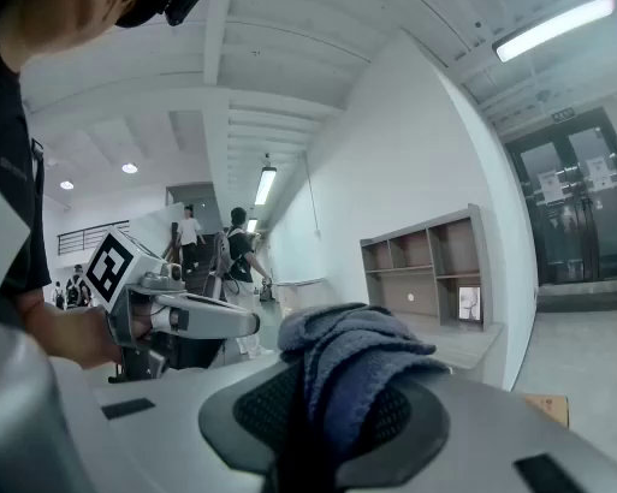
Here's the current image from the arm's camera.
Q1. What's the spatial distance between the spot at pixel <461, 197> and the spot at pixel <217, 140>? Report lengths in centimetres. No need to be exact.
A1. 241 centimetres.

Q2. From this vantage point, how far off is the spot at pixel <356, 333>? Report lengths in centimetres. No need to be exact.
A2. 9 centimetres.

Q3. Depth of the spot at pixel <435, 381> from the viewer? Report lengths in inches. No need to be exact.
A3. 2 inches.

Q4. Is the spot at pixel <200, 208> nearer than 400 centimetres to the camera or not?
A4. No.

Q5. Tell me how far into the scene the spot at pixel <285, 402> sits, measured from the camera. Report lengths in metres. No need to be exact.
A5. 0.08 metres.

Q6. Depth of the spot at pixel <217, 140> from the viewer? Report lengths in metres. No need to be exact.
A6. 1.91 metres.

